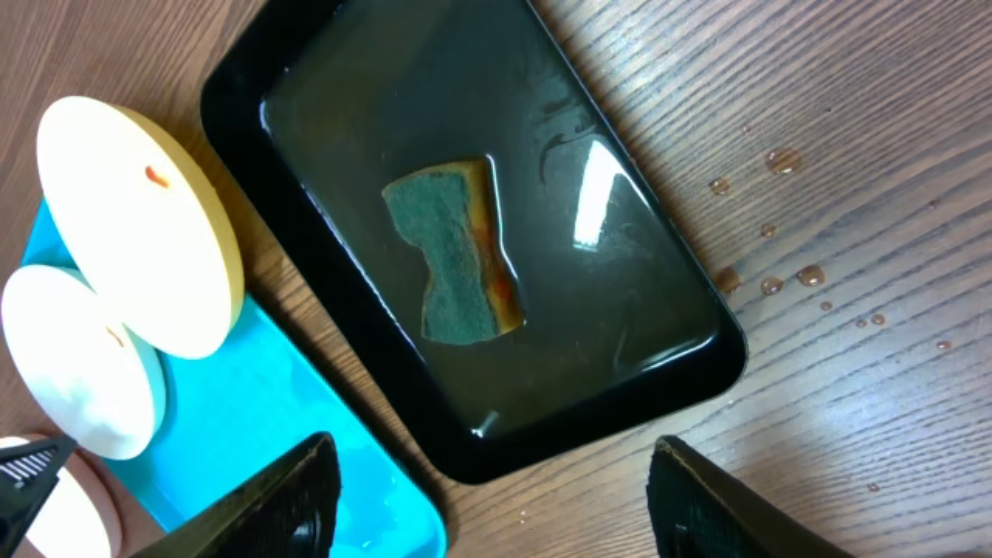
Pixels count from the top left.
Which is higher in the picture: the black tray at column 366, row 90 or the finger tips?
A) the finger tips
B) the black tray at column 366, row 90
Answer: B) the black tray at column 366, row 90
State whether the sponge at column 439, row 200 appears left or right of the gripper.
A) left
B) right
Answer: A) left
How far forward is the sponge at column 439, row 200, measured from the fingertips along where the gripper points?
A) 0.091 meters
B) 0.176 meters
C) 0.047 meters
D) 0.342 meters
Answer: B) 0.176 meters
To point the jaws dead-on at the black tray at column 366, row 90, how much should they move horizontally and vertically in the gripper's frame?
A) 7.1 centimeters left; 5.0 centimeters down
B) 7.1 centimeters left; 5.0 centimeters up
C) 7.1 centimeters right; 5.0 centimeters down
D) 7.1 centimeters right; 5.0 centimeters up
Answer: B) 7.1 centimeters left; 5.0 centimeters up
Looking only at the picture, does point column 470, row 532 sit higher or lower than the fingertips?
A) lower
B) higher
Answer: A) lower
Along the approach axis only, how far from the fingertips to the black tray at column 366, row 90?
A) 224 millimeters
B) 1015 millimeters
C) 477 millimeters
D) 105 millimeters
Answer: A) 224 millimeters
